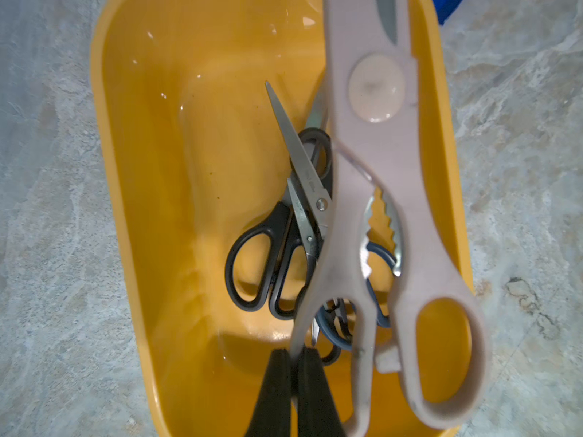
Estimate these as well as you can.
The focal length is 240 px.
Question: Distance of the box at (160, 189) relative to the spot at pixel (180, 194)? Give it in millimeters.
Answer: It comes to 18 mm.

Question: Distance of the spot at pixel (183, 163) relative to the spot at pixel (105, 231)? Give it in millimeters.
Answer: It comes to 77 mm.

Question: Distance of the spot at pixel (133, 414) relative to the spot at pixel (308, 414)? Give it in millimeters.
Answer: It comes to 203 mm.

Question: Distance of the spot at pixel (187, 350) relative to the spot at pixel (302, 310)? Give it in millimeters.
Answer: It comes to 105 mm.

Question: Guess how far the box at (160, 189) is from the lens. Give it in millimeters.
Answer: Somewhere near 153 mm.

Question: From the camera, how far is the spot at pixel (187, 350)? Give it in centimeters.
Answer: It's 15.1 cm away.

